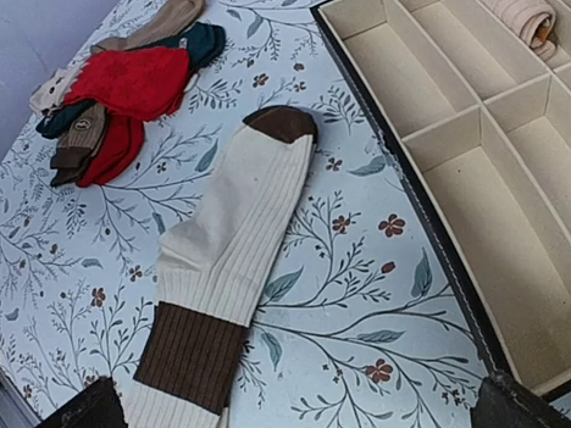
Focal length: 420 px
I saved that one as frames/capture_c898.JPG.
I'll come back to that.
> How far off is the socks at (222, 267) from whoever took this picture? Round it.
Around 29 centimeters
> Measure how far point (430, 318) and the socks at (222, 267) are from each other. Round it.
Around 15 centimeters
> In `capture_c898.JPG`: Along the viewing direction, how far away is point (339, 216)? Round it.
Around 29 centimeters
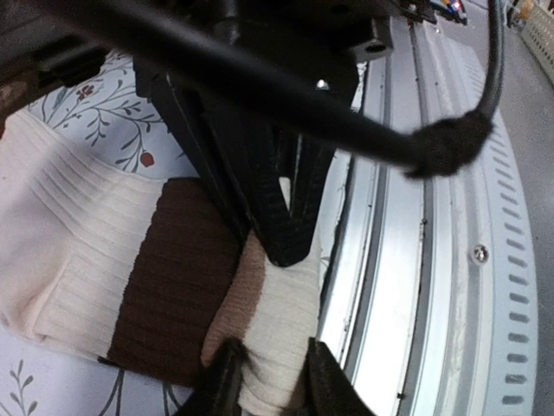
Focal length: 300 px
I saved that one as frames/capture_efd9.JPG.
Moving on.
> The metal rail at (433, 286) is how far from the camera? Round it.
Around 12 centimeters
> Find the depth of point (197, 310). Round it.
Around 10 centimeters
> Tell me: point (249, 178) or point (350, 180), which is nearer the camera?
Point (249, 178)
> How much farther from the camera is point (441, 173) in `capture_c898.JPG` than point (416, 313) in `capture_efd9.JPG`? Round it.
15 centimeters
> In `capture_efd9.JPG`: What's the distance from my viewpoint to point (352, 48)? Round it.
Around 9 centimeters
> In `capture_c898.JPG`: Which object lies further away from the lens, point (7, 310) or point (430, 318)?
Point (7, 310)
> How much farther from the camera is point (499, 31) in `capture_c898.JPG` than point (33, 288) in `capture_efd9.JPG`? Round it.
16 centimeters
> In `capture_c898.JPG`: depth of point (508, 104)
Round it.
Around 23 centimeters
